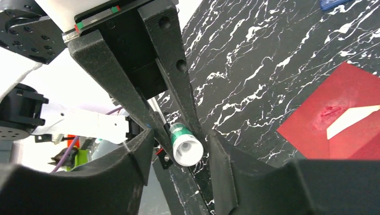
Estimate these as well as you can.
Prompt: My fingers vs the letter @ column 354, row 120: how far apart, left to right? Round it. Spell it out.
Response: right by eleven inches

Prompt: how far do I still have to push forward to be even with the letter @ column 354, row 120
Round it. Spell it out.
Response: four inches

